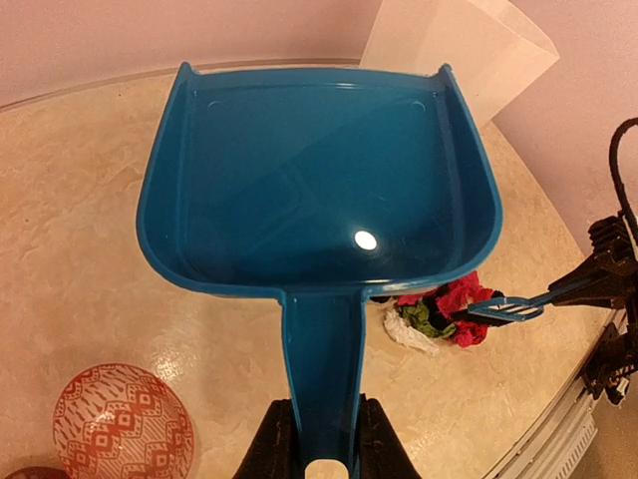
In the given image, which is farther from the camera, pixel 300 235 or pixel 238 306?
pixel 238 306

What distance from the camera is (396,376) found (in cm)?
36.6

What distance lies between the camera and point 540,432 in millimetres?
382

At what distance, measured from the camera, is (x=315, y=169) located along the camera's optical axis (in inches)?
5.20

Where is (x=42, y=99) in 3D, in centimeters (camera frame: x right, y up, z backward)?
(-41.6, 21.1, -38.3)

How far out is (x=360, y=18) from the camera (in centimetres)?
58.8

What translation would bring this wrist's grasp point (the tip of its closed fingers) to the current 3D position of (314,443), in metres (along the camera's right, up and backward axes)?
(-0.003, -0.001, 0.015)

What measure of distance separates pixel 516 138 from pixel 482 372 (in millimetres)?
641

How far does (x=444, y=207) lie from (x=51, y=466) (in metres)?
0.367

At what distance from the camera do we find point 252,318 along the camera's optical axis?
0.350 metres

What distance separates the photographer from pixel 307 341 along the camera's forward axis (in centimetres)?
8.5

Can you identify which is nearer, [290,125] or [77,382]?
[290,125]

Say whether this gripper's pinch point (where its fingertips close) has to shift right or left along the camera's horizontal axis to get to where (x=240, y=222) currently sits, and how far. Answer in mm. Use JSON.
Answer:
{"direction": "left", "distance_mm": 30}

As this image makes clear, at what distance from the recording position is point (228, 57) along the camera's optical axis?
1.788 ft

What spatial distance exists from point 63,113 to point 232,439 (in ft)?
1.544

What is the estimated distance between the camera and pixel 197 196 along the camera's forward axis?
0.417 feet

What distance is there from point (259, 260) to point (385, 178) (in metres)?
0.056

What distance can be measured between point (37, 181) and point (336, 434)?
0.449 m

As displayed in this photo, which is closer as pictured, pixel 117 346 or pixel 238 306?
pixel 117 346

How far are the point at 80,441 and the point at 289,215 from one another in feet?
0.903

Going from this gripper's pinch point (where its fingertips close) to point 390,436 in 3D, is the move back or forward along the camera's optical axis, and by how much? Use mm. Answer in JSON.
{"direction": "back", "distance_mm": 23}

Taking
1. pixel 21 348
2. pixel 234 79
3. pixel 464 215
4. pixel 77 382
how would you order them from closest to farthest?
pixel 464 215 → pixel 234 79 → pixel 77 382 → pixel 21 348

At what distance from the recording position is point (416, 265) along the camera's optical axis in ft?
0.393

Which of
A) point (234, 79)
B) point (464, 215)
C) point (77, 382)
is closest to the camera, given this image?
point (464, 215)

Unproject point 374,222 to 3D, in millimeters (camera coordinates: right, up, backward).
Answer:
(20, 6, -126)

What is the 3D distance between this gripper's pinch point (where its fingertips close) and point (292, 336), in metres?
0.030

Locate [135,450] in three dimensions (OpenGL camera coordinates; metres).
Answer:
(-0.162, -0.185, -0.242)
